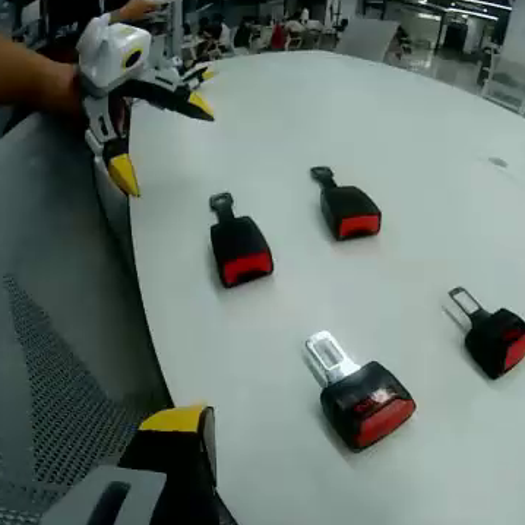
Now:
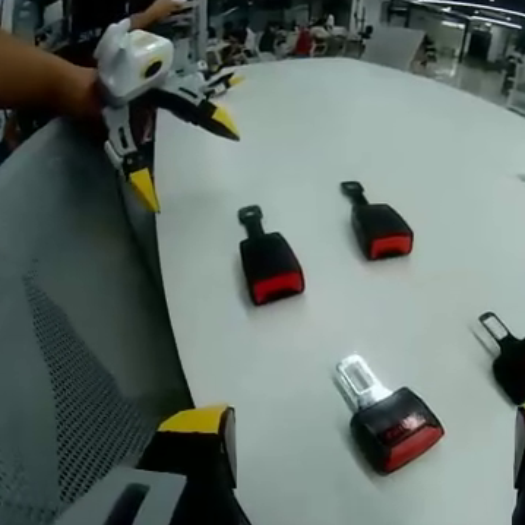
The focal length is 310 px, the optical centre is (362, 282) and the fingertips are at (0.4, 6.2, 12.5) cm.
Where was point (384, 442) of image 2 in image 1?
[354, 416]
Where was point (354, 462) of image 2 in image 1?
[326, 439]
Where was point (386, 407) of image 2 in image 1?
[355, 381]
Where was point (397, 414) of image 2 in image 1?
[366, 388]
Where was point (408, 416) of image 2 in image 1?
[378, 389]
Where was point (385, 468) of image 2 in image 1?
[357, 444]
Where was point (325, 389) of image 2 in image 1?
[295, 367]
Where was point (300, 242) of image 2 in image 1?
[269, 225]
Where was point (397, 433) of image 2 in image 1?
[366, 406]
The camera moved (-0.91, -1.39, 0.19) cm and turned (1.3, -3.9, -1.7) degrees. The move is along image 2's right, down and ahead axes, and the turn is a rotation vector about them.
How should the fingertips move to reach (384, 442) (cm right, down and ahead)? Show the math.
Match in image 1: (354, 416)
Lens distortion: too large to triangulate
Estimated depth ≈ 17.8 cm
Right of the camera ≈ 1.3 cm
Down from the camera ≈ 10.2 cm
Offset = (right, down, depth) - fingertips = (1.3, 10.2, 17.8) - (0.4, 6.2, 12.5) = (0.9, 4.0, 5.3) cm
Between the fingers? no
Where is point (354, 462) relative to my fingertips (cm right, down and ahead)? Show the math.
Match in image 1: (326, 439)
Lens distortion: too large to triangulate
Estimated depth ≈ 19.0 cm
Right of the camera ≈ -0.6 cm
Down from the camera ≈ 12.6 cm
Offset = (right, down, depth) - fingertips = (-0.6, 12.6, 19.0) - (0.4, 6.2, 12.5) = (-1.0, 6.4, 6.5) cm
Between the fingers? no
